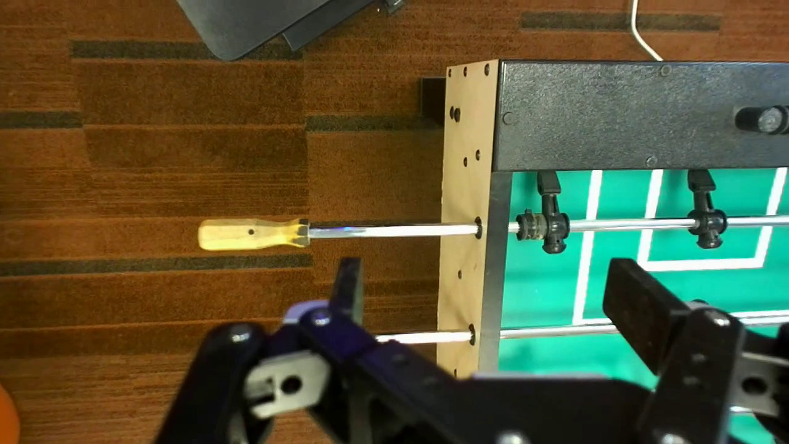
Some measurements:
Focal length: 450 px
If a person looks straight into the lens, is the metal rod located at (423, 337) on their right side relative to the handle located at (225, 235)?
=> no
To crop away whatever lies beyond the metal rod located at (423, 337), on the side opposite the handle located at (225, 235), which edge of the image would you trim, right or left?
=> right
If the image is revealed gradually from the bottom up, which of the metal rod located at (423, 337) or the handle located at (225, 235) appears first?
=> the metal rod
